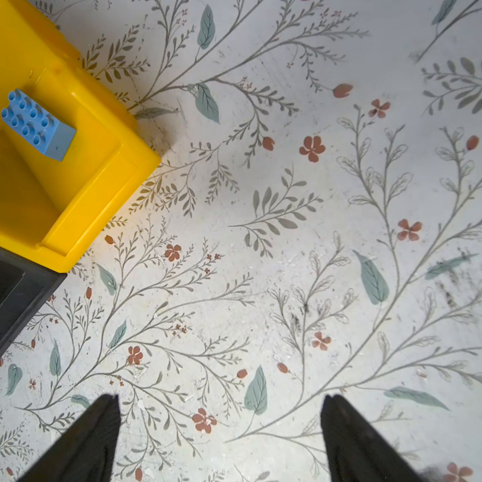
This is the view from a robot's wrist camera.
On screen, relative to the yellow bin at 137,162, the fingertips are lower.
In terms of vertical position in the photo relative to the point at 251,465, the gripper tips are further up.
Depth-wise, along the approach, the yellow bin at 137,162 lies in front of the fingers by 14.2 cm.
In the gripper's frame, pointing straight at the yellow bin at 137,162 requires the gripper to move up.
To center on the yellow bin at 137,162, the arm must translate left.
